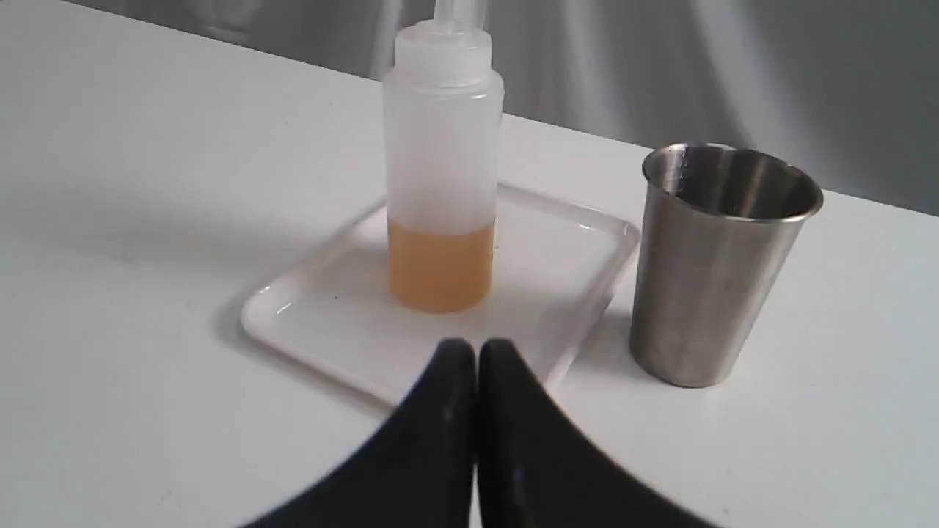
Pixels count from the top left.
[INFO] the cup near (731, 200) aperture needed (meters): 0.072
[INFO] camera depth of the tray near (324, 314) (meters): 0.403
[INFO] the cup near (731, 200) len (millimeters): 135
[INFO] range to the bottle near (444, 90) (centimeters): 34.0
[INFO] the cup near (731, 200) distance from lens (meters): 0.372
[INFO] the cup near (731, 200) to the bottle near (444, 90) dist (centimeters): 17.3
